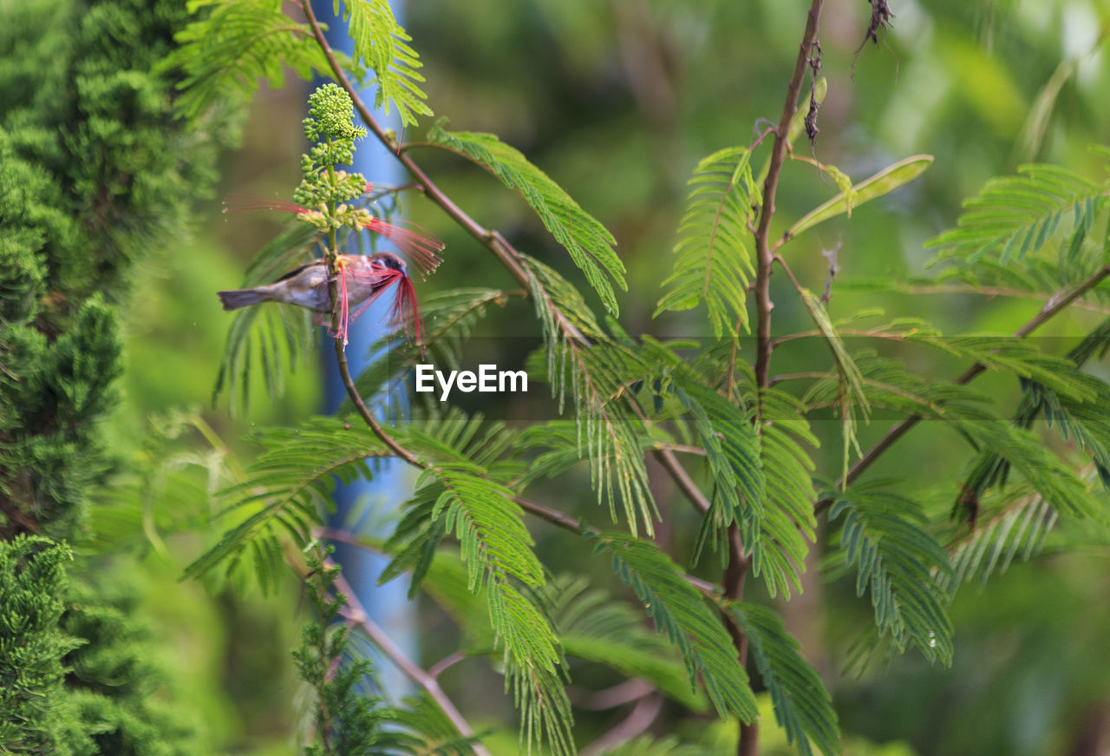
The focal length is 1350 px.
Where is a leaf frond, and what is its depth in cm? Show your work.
Position in the image: (714, 242)
Opposite edges: (714, 336), (726, 149)
Apparent size = sqrt((726 - 714)^2 + (336 - 149)^2) = 187 px
True size: about 10.5 cm
Distance from the camera = focal length * true size / apparent size = 1350 * 10.5 / 187 = 75.8 cm
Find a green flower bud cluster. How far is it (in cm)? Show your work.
Position in the image: (324, 161)
Opposite edges: (329, 229), (331, 83)
Apparent size = sqrt((331 - 329)^2 + (229 - 83)^2) = 146 px
True size: about 7.3 cm
Distance from the camera = focal length * true size / apparent size = 1350 * 7.3 / 146 = 67.5 cm
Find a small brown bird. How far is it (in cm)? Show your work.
Position in the image: (352, 290)
Opposite edges: (217, 292), (412, 288)
Apparent size = sqrt((412 - 217)^2 + (292 - 288)^2) = 195 px
True size: about 10.5 cm
Distance from the camera = focal length * true size / apparent size = 1350 * 10.5 / 195 = 72.7 cm
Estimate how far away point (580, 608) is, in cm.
99.8
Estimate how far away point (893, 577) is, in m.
0.759
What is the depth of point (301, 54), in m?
0.827
